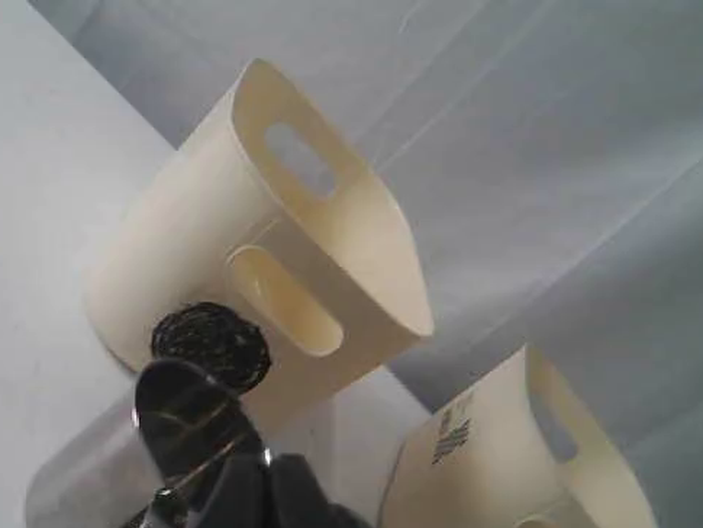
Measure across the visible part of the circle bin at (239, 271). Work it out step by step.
Real span: about 16.6 cm
Edge pixels: (158, 174), (360, 376)
Span in the image = sqrt((360 - 158)^2 + (376 - 174)^2) = 286 px
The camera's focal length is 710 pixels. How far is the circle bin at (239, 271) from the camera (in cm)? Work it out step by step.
Depth = focal length * real span / span in the image = 710 * 16.6 / 286 = 41.2 cm
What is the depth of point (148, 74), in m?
0.75
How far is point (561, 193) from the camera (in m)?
0.74
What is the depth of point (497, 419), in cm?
51.4
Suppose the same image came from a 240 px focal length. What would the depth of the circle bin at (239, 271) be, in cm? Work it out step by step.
Depth = focal length * real span / span in the image = 240 * 16.6 / 286 = 13.9 cm
